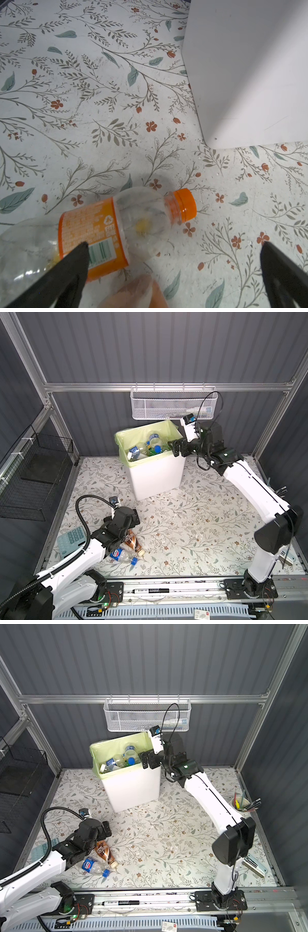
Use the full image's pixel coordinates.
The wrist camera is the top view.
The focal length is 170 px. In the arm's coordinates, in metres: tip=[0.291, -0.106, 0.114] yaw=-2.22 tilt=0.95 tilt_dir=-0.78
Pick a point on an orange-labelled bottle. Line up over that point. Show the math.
Orange-labelled bottle: at (98, 234)
Spot straight below the gripper: (158, 252)
Error right in the image ≈ -0.048 m
Error up in the image ≈ 0.012 m
Image right, in the arm's axes = (cos(yaw), sin(yaw)) = (cos(-2.22), sin(-2.22)) = (-0.605, -0.797)
Image up, in the arm's axes = (-sin(yaw), cos(yaw)) = (0.797, -0.605)
Move = error right × image right + error up × image up = -0.048 × (-0.605, -0.797) + 0.012 × (0.797, -0.605) = (0.039, 0.031) m
New position = tip + move = (0.291, -0.106) + (0.039, 0.031) = (0.330, -0.075) m
Length of the move = √(0.039² + 0.031²) = 0.050 m
Already lined up (within 0.02 m)? 0.050 ≥ 0.02, so no
